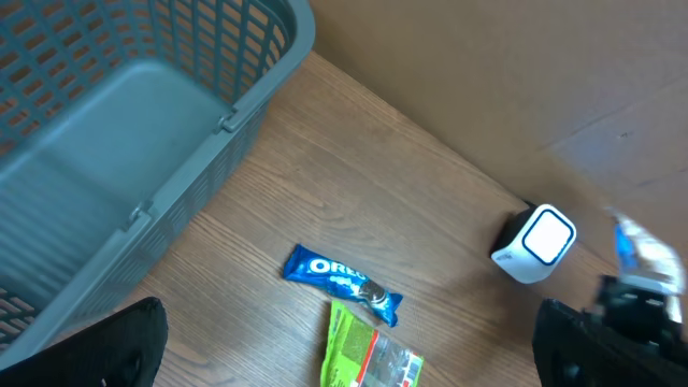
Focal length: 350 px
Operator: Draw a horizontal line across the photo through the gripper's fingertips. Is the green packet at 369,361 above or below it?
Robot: below
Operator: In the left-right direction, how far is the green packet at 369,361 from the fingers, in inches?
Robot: right by 1.3
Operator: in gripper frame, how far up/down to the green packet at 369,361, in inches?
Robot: down by 14.1
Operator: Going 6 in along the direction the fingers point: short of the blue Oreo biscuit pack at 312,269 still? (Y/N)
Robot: Y
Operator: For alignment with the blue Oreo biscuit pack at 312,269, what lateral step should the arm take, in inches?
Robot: left by 2.0
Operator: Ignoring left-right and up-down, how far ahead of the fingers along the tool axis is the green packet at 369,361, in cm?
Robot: 27.0
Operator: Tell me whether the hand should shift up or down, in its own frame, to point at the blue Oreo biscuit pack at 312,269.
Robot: down
